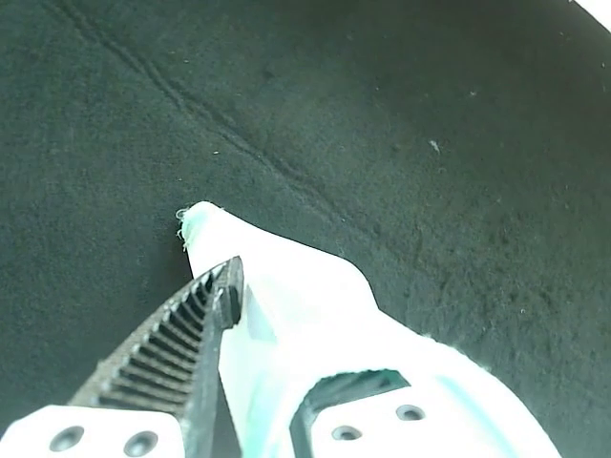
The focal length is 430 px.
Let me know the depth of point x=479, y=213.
23.9 centimeters.
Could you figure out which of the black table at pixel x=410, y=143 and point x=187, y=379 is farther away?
The black table at pixel x=410, y=143 is more distant.
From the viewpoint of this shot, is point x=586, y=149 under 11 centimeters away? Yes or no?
No.
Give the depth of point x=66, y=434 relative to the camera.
The camera is 7.1 centimeters from point x=66, y=434.
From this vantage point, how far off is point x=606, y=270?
Roughly 22.3 centimeters from the viewpoint.
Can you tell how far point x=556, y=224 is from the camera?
Around 23.1 centimeters.
